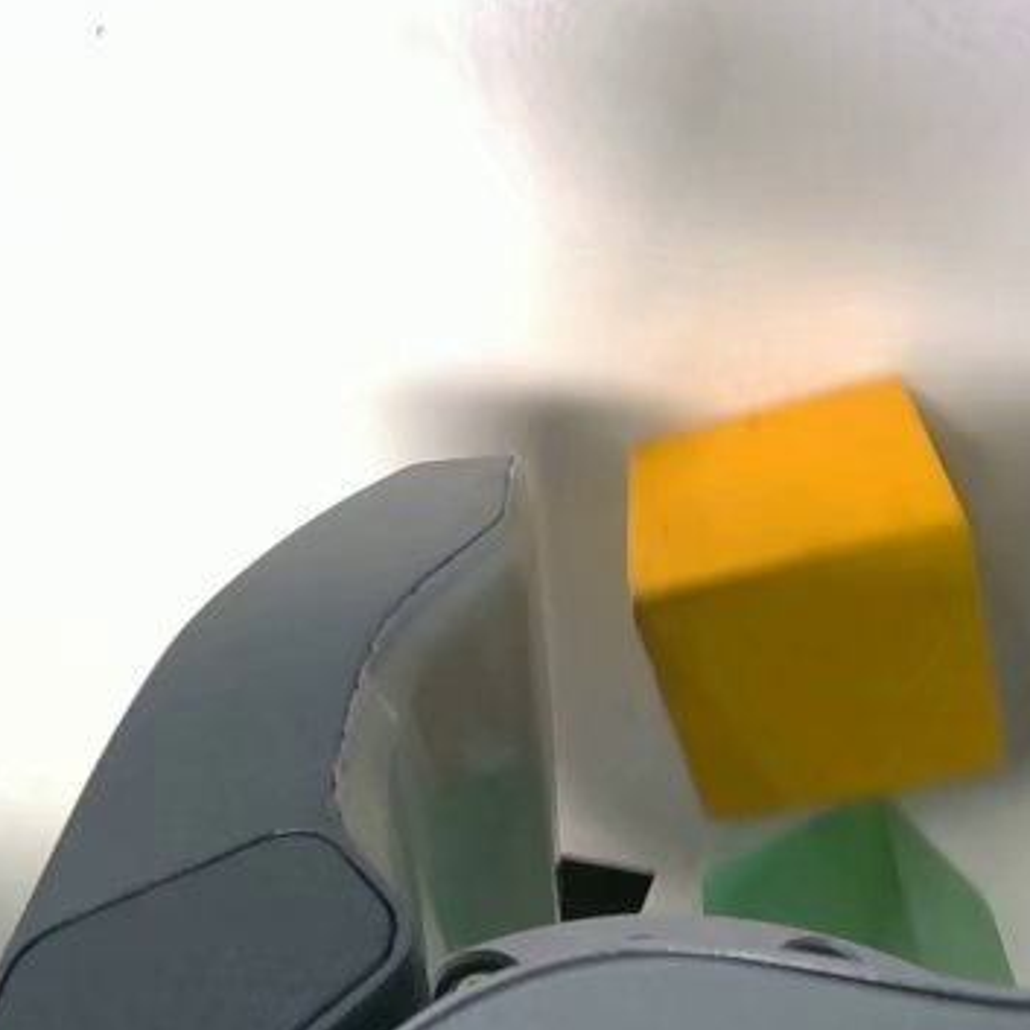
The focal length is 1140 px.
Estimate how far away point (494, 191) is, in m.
0.151
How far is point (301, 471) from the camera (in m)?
0.177
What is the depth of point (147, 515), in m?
0.184
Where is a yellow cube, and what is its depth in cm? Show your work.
Position in the image: (812, 593)
Edge pixels: (646, 648), (976, 563)
Apparent size = sqrt((976 - 646)^2 + (648 - 563)^2) = 341 px
Actual size: about 3.8 cm
Depth = focal length * actual size / apparent size = 1140 * 3.8 / 341 = 12.7 cm
